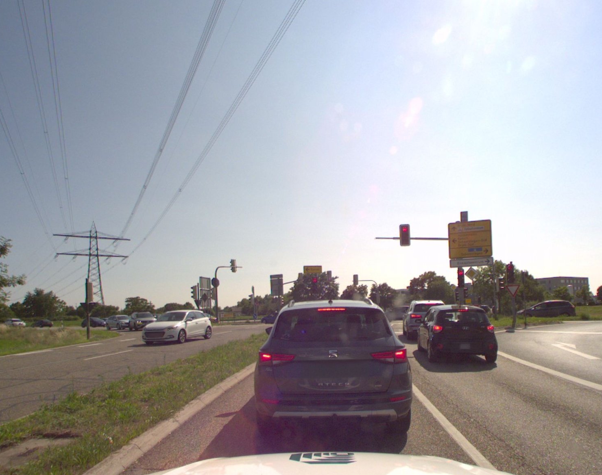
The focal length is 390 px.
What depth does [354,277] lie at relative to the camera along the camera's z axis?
167 ft

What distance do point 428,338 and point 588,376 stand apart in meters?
3.59

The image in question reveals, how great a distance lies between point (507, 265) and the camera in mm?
63542

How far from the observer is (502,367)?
8.67 m

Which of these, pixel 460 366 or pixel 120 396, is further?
pixel 460 366

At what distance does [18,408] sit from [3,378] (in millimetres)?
3539

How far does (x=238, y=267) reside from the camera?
4150 centimetres

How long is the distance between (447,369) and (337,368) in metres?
5.68

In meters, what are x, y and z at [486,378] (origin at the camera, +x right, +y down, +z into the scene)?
(3.68, 2.74, 7.30)

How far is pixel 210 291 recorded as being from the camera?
36249mm

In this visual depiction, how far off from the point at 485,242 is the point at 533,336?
8.69 m

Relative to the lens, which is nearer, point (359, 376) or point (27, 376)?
point (359, 376)

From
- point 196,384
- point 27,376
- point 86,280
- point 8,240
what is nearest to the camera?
point 196,384

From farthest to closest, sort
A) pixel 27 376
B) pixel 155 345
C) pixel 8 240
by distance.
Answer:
pixel 155 345 → pixel 8 240 → pixel 27 376

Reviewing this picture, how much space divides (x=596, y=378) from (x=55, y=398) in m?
9.84

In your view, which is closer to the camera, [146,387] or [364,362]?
[364,362]

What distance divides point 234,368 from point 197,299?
84.6ft

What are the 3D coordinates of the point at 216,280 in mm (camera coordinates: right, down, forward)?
(-7921, 4135, 37331)

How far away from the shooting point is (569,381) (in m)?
6.93

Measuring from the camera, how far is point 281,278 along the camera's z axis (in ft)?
171

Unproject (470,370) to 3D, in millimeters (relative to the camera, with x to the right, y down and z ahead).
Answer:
(3782, 2904, 8261)

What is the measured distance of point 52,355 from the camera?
13.5 meters

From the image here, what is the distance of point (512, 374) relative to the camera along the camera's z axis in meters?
7.76
